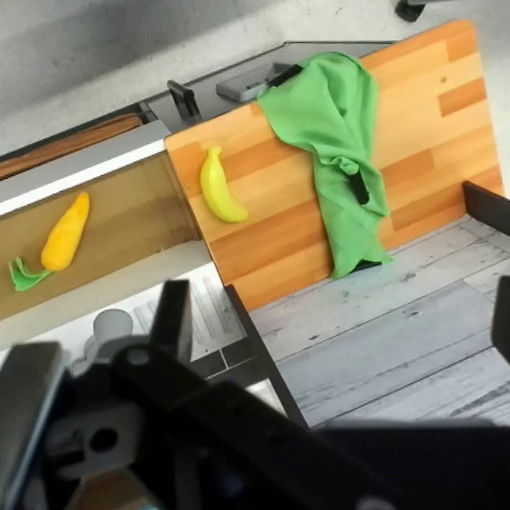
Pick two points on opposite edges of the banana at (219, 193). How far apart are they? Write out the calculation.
True size ≈ 8.3 cm
Opposite edges: (205, 157), (232, 223)
Apparent size = sqrt((232 - 205)^2 + (223 - 157)^2) = 71 px
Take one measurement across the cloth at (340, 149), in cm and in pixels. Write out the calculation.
True size ≈ 26.5 cm
Opposite edges: (302, 59), (388, 261)
Apparent size = sqrt((388 - 302)^2 + (261 - 59)^2) = 220 px
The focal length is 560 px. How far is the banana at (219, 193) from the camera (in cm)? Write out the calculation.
Depth = focal length * true size / apparent size = 560 * 8.3 / 71 = 65.5 cm
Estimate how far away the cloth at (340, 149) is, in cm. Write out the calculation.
Depth = focal length * true size / apparent size = 560 * 26.5 / 220 = 67.5 cm
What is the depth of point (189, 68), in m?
1.186
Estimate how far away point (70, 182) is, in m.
0.678
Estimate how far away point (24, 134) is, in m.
1.159
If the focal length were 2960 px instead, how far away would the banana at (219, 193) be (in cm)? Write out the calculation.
Depth = focal length * true size / apparent size = 2960 * 8.3 / 71 = 346.0 cm
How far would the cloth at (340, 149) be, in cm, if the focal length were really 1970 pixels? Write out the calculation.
Depth = focal length * true size / apparent size = 1970 * 26.5 / 220 = 237.3 cm
